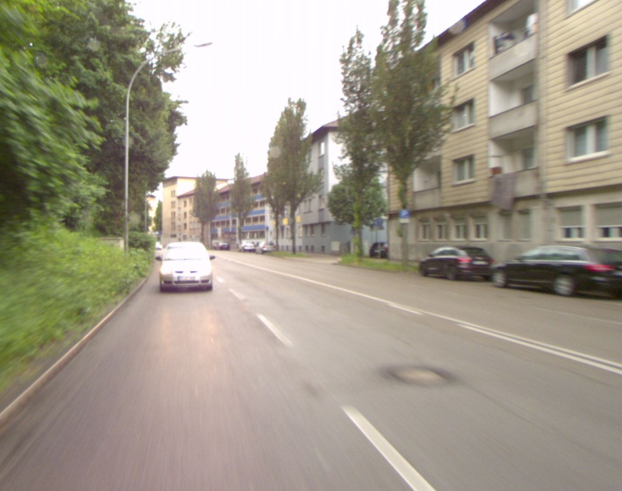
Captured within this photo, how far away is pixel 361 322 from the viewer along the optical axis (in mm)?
11425

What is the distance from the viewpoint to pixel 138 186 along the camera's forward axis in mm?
34894

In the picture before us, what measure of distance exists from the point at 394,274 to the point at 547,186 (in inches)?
305

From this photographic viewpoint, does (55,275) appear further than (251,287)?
No

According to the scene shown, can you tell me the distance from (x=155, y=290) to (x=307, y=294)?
16.5 ft

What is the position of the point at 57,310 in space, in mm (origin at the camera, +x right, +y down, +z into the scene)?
(-3997, 1030, 7425)

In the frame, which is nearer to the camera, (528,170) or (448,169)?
(528,170)

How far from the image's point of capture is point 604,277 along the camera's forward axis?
51.6 feet

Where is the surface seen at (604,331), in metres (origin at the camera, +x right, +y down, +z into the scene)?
(5.51, 1.71, 11.71)

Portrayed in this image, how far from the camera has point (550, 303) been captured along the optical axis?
17607 mm

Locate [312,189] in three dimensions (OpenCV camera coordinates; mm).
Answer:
(-421, -5157, 48941)

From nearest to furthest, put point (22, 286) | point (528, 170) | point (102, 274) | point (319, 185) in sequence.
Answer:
point (22, 286), point (102, 274), point (528, 170), point (319, 185)

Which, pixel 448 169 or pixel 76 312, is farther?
pixel 448 169

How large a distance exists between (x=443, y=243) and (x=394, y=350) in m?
25.4

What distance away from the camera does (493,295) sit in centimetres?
1947

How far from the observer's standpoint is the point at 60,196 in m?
7.60

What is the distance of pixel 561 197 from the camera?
2350cm

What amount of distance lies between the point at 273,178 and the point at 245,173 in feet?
72.4

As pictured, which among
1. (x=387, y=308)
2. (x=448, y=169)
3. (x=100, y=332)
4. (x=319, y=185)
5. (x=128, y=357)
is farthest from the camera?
(x=319, y=185)

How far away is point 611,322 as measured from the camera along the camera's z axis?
13410 mm

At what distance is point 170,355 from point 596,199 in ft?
64.5

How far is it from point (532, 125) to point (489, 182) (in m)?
3.60

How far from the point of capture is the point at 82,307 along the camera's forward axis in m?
8.46
